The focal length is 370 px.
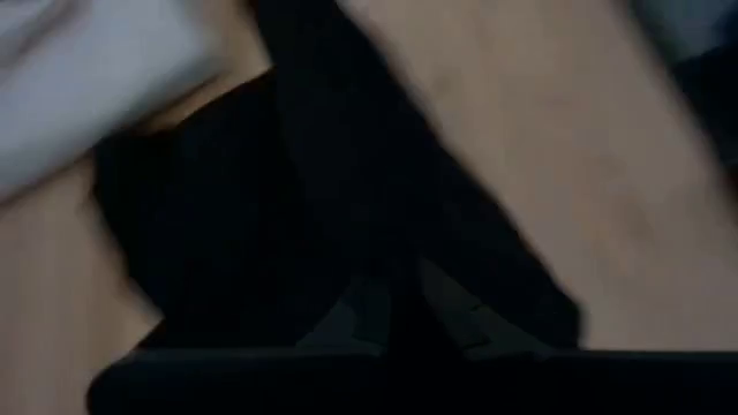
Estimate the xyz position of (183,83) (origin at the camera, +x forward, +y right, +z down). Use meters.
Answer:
(0.326, -0.165, -0.112)

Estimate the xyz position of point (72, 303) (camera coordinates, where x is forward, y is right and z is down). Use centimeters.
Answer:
(29.3, -23.8, 7.4)

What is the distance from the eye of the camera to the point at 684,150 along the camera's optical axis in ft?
0.888

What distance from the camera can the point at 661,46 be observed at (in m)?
0.300

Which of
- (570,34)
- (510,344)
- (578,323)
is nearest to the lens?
(510,344)

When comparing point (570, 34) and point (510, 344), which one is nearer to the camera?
point (510, 344)

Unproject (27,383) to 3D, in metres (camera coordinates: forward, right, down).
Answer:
(0.276, -0.257, 0.129)

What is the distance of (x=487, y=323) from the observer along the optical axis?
0.219 feet

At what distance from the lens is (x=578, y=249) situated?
0.258 m

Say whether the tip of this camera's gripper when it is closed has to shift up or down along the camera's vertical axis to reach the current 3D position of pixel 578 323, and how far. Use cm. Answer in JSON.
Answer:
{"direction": "down", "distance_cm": 5.5}

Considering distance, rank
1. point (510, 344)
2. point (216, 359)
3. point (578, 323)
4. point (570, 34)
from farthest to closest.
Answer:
point (570, 34), point (578, 323), point (510, 344), point (216, 359)

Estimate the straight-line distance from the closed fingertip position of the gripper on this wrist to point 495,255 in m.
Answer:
0.166

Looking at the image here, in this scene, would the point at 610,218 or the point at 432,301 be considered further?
the point at 610,218

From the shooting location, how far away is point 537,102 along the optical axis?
29.9 centimetres

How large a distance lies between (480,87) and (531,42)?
0.063 metres

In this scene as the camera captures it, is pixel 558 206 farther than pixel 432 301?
Yes

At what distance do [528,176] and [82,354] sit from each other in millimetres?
362

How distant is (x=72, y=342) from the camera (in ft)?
0.925

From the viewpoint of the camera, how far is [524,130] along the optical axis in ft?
0.959

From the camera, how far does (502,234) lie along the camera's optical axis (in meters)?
0.264

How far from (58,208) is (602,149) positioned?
0.453m

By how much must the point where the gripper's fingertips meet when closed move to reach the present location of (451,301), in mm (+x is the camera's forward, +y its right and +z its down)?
(-34, 6, -1)

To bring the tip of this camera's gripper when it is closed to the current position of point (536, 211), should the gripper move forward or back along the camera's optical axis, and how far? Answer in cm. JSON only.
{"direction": "forward", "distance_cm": 16.1}

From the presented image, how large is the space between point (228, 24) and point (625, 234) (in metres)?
0.387

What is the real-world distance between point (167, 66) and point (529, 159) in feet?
1.027

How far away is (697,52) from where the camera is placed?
0.965ft

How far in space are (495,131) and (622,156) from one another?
94 millimetres
